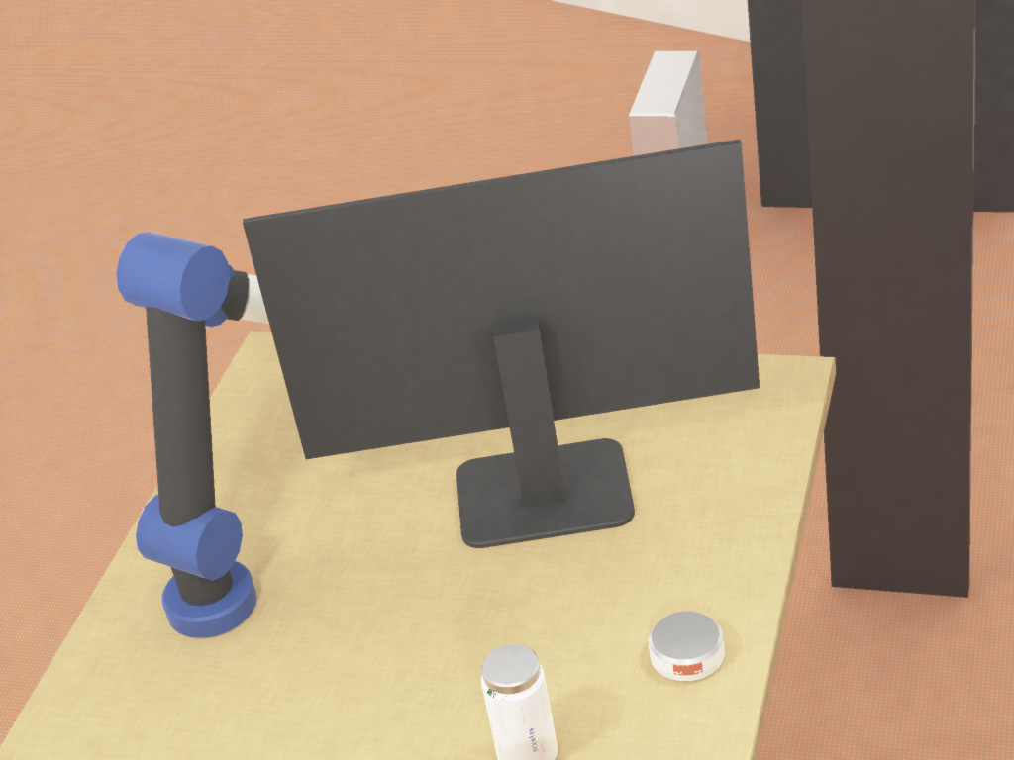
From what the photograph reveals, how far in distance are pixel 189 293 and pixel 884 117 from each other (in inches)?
49.87

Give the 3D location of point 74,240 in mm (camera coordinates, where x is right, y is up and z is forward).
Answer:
(-1131, 364, 4935)

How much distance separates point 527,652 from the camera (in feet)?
6.555

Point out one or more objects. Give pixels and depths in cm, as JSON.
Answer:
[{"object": "can", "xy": [686, 646], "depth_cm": 212.3}, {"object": "jar", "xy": [518, 705], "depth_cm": 197.8}]

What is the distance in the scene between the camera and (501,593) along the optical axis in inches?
89.96

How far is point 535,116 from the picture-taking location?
5.117 meters

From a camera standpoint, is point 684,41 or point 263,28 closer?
point 684,41

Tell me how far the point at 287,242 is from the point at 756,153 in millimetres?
2820

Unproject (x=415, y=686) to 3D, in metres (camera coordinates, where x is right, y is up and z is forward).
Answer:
(-0.106, -0.355, 2.182)

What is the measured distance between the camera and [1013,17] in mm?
4128

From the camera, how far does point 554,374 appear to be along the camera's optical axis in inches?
90.54

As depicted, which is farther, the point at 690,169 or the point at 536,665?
the point at 690,169

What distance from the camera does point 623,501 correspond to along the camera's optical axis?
2372 millimetres

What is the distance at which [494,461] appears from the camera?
247.0cm

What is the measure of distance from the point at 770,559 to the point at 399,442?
0.478 m

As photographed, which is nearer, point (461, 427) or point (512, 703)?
point (512, 703)

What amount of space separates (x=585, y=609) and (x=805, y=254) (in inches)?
91.56

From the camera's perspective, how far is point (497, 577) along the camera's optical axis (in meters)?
2.308
